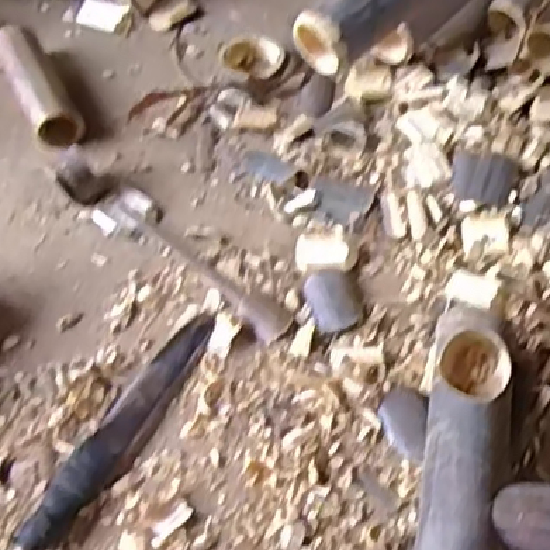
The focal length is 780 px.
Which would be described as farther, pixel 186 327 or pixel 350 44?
pixel 186 327

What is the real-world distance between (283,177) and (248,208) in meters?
0.051

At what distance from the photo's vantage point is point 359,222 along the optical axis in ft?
2.644

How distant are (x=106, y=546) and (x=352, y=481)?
215 mm

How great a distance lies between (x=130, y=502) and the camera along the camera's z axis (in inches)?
27.72

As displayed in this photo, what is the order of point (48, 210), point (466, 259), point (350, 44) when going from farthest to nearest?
point (48, 210), point (466, 259), point (350, 44)

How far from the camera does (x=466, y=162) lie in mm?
818

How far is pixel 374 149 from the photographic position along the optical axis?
84.6 cm

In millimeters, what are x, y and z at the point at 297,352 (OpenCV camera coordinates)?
(22, 73, 746)

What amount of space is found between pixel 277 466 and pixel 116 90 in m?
0.485

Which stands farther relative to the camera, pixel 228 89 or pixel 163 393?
pixel 228 89

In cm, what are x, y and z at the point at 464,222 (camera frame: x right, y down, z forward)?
(19.5, -5.4, 78.7)

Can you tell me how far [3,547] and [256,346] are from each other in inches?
10.69

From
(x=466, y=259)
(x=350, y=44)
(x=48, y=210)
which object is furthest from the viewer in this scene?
(x=48, y=210)

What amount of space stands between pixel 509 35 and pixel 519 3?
4.4cm

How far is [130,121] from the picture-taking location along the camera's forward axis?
2.912ft

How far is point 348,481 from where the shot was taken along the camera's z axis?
0.688 meters

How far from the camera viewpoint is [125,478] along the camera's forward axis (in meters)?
0.711

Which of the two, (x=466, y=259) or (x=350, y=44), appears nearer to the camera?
(x=350, y=44)

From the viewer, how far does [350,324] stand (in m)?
0.755

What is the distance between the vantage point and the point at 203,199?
2.786 ft

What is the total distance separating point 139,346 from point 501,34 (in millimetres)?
538

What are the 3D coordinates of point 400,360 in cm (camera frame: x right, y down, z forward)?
(11.9, 8.1, 73.3)
